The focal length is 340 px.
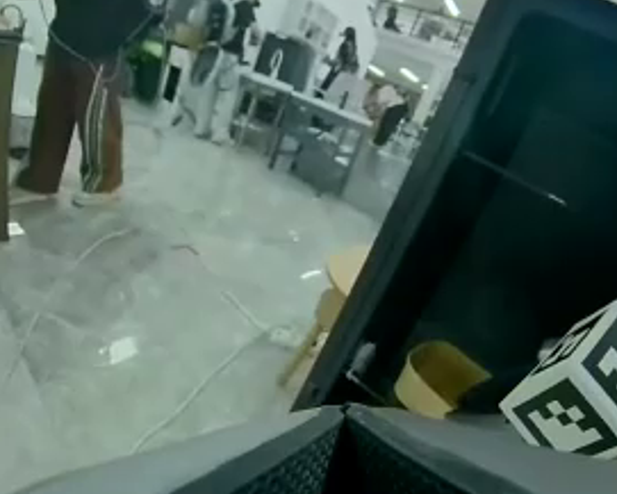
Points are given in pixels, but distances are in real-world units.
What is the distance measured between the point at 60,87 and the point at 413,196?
1648mm

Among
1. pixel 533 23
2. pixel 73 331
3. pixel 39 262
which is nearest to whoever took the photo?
pixel 533 23

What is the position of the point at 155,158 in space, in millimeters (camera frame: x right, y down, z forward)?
(-1138, -653, 2406)

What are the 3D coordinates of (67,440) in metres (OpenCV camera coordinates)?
(-0.579, 0.464, 0.676)

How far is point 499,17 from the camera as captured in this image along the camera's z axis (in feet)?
0.77

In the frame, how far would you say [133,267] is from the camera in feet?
4.30

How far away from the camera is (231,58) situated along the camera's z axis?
2.99 meters

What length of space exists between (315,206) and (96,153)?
5.396 feet

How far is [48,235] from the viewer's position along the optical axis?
49.16 inches

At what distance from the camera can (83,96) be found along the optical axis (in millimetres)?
1294

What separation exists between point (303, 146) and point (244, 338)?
96.77 inches

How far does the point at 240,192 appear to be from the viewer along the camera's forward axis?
2424 mm

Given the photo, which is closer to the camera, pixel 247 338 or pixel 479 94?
pixel 479 94

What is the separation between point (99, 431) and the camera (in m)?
0.73

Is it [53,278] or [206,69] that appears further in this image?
[206,69]

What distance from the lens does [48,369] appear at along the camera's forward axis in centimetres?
80.5

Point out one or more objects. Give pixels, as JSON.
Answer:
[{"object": "container", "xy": [440, 376]}]

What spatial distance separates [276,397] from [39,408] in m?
0.67
